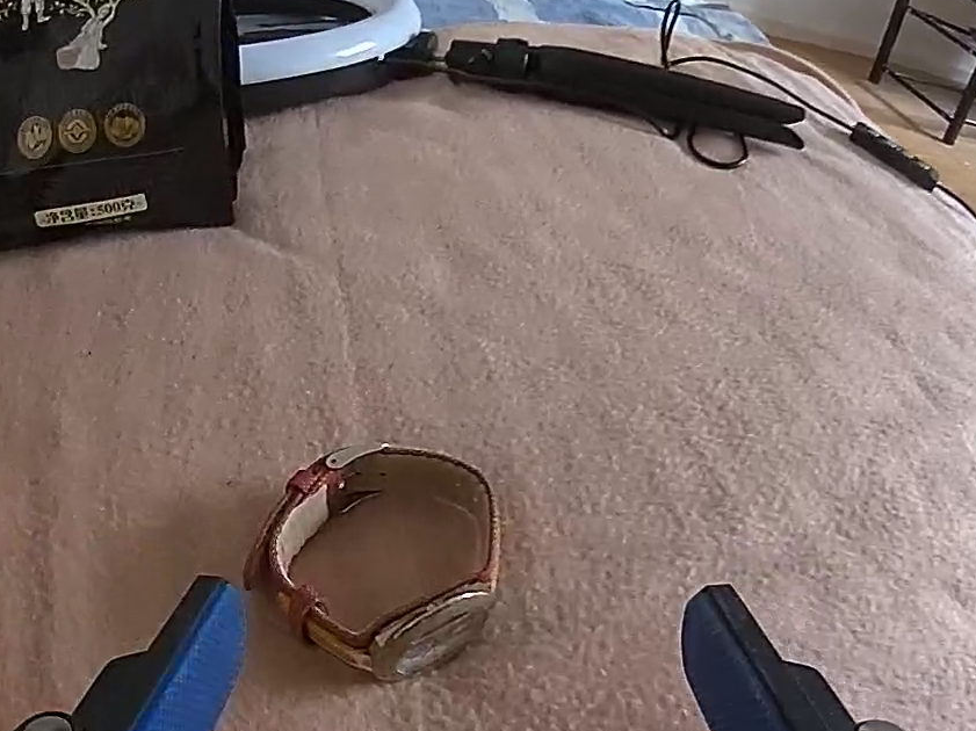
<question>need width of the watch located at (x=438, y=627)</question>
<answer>5.6 centimetres</answer>
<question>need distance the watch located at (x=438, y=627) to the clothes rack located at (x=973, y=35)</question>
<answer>202.3 centimetres</answer>
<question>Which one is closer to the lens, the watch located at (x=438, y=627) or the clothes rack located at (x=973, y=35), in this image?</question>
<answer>the watch</answer>
